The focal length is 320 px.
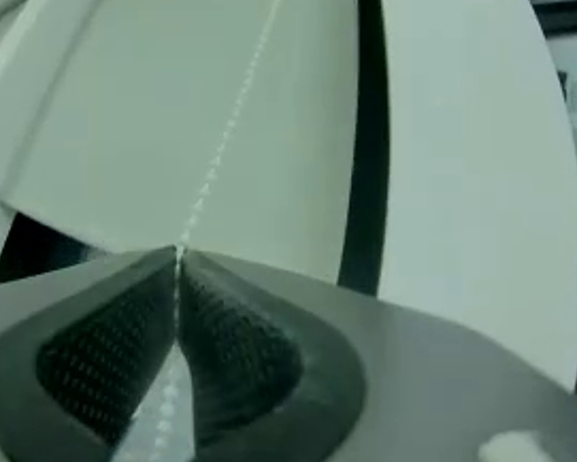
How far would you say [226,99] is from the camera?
1.216 feet

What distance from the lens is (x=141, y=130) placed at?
40.6 centimetres

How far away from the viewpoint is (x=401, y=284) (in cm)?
14.3

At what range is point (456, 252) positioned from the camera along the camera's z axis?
13.6 centimetres

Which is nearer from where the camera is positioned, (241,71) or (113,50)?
(241,71)

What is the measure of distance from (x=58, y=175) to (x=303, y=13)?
1.558 ft

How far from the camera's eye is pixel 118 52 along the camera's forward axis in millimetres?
473

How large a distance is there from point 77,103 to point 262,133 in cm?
40.1

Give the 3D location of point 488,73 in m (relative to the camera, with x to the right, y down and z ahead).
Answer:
(0.100, -0.064, 0.139)

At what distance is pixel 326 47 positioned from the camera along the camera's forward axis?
1.125 ft

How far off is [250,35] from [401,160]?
0.338m

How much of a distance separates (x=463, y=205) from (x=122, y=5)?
0.745m

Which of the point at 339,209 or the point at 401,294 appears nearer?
the point at 401,294

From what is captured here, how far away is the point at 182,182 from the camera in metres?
0.368

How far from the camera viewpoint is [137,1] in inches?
19.64

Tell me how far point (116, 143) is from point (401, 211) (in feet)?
1.383

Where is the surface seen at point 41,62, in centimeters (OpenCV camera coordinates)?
(-55.5, -34.5, 50.9)

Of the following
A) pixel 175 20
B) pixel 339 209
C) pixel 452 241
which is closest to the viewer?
pixel 452 241

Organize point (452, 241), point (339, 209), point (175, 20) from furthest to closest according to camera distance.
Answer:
1. point (175, 20)
2. point (339, 209)
3. point (452, 241)

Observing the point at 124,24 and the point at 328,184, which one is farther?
the point at 124,24

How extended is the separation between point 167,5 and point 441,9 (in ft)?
1.722

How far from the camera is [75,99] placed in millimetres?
484

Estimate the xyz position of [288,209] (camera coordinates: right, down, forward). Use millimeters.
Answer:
(0, -20, 329)
